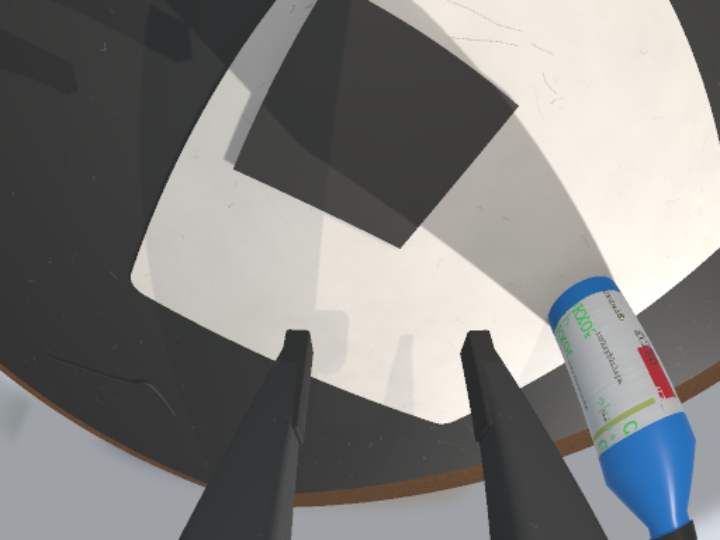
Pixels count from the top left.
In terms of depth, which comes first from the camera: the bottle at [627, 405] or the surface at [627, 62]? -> The surface at [627, 62].
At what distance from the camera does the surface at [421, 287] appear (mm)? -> ~225 mm.
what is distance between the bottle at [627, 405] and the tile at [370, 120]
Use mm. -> ~208 mm.
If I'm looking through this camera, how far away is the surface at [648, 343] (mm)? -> ~173 mm.
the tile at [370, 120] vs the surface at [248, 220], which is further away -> The surface at [248, 220].
